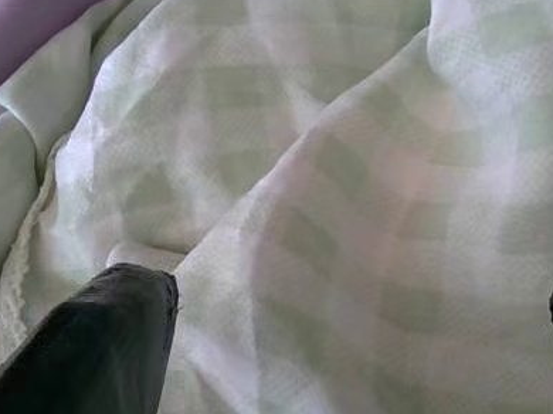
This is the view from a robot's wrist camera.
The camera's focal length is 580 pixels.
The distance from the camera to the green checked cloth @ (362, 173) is 5.2 inches.
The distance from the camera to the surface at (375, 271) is 4.8 inches.
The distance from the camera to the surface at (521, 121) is 4.7 inches.
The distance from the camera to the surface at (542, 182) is 4.5 inches.
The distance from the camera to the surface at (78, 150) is 5.8 inches.
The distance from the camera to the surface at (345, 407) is 4.2 inches.
